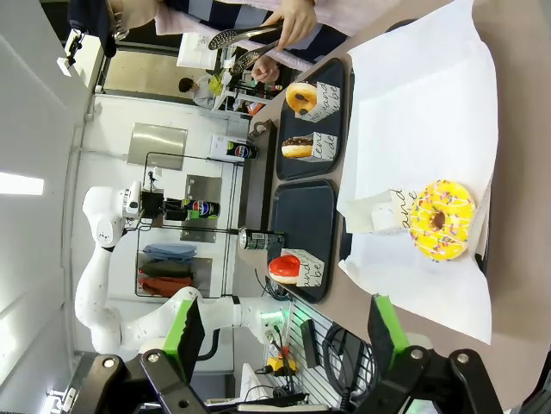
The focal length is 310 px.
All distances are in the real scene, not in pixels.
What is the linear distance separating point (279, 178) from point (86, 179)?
9.078 ft

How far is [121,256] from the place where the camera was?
2.991 m

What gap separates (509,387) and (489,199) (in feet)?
0.709

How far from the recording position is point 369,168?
18.75 inches

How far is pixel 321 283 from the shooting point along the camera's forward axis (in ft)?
1.978

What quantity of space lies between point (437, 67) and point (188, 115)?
3.082 metres

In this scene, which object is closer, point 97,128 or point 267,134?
point 267,134

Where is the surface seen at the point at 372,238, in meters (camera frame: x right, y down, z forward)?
(0.156, 0.033, 0.466)

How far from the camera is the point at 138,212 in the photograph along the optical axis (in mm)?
808

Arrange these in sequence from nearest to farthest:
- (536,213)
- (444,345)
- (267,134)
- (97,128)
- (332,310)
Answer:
(536,213), (444,345), (332,310), (267,134), (97,128)

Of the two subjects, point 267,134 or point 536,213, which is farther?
point 267,134

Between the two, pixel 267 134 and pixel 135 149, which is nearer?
pixel 267 134

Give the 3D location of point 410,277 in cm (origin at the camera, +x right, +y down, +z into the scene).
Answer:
(18.8, 8.2, 39.2)

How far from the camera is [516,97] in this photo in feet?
0.848

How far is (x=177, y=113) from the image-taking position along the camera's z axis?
10.074 ft

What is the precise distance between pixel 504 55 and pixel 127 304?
349.5 cm

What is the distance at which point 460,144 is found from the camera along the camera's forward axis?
0.323 meters

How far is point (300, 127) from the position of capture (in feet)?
2.427

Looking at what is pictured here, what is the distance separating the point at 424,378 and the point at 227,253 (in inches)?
128.34

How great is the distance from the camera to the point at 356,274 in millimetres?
474

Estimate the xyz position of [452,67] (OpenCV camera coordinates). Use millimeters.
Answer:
(235, -193, 328)

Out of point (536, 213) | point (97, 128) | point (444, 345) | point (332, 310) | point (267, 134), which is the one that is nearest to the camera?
point (536, 213)

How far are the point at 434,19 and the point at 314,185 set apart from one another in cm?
42.0
